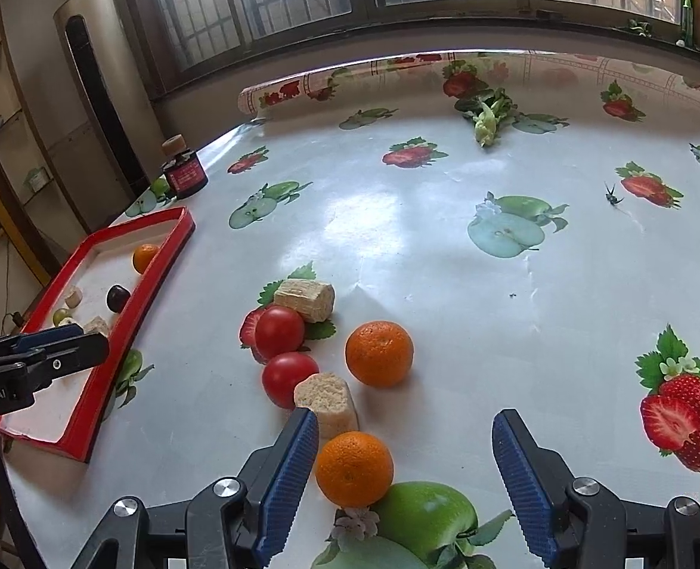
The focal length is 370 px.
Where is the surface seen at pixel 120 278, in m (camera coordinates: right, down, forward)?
(-0.274, -0.014, 0.374)

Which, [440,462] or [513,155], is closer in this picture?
[440,462]

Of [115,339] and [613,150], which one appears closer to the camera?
[115,339]

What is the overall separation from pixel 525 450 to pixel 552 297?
0.156 meters

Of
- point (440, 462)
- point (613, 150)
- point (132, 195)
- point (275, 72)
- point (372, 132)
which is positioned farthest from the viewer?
point (132, 195)

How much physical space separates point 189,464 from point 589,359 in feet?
0.805

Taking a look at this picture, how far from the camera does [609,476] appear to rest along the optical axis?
0.123 m

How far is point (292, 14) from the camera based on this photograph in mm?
1429

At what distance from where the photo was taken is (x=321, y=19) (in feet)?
4.315

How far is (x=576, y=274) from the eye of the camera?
0.218m

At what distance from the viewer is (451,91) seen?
21.17 inches

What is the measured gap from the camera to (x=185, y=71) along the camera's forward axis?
5.834 feet

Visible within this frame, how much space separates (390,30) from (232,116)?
96.6 cm

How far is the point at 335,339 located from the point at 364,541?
12.5 centimetres

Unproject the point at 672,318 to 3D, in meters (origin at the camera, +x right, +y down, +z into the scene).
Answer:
(0.207, 0.016, 0.169)

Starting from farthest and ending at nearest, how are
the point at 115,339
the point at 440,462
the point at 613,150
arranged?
the point at 613,150, the point at 115,339, the point at 440,462

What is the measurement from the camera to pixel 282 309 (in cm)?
22.8

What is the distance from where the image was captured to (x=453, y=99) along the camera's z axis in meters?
0.529

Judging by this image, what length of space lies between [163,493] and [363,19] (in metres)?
1.633

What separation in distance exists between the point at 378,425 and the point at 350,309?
0.088m

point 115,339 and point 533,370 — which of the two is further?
point 115,339

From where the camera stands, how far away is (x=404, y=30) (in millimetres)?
1115

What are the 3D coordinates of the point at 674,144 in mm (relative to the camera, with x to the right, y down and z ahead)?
(433, -215, 332)
